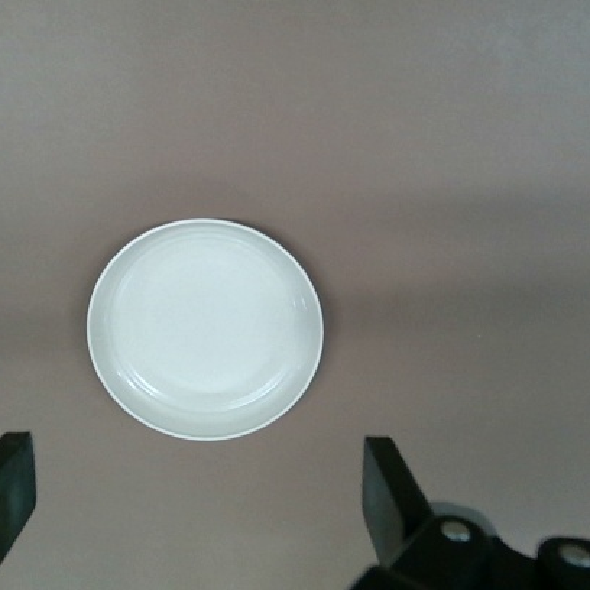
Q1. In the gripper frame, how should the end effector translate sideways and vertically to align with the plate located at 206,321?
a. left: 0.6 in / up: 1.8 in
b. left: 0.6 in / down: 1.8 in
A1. b

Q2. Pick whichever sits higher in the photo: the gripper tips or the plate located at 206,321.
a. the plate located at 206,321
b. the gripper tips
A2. a

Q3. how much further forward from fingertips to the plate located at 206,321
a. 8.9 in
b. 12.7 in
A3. b

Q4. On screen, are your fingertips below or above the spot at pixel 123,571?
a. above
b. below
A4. a

